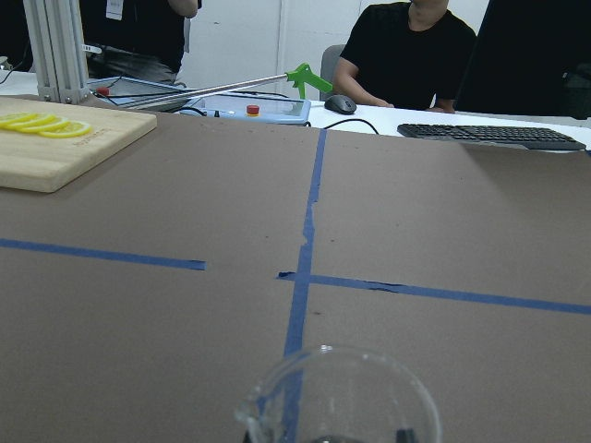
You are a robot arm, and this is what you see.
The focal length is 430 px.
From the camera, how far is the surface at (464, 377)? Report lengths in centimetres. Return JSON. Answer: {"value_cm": 24}
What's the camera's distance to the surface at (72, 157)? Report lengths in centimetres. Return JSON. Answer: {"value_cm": 43}
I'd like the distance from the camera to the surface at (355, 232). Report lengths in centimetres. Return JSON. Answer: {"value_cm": 38}
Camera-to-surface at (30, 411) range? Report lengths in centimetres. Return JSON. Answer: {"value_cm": 20}
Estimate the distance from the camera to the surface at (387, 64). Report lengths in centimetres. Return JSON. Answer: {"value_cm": 156}
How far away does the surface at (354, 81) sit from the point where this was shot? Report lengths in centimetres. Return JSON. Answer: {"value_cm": 160}
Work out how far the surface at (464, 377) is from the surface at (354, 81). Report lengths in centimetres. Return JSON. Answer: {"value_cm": 149}
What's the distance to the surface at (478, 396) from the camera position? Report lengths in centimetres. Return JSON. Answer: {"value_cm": 23}
